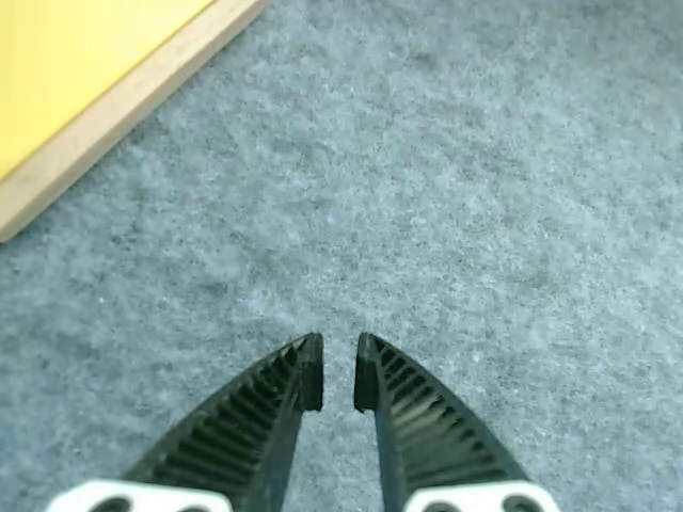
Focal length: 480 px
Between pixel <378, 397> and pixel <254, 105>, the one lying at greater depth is pixel <254, 105>.
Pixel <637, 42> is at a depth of 226mm.
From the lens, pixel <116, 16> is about 153mm away.
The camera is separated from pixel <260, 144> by 164mm.
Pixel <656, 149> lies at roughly 210mm from the camera.
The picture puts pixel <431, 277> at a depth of 166mm.
